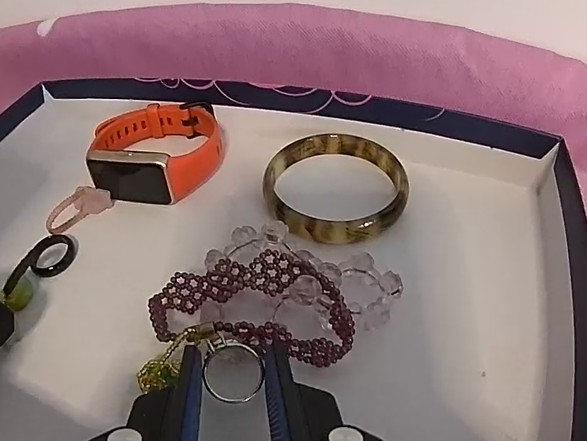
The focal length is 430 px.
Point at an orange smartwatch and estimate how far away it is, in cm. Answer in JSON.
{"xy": [158, 178], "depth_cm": 18.1}
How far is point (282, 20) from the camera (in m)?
0.241
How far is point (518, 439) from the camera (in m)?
0.103
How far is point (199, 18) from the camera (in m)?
0.264
